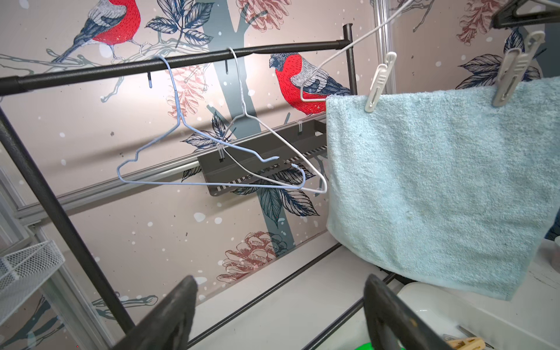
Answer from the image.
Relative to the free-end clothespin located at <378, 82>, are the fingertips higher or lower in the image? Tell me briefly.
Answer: The fingertips are lower in the image.
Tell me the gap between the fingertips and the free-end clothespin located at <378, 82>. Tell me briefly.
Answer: My estimate: 0.263 m.
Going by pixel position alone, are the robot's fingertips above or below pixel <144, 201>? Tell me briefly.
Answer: In the picture, the robot's fingertips are below pixel <144, 201>.
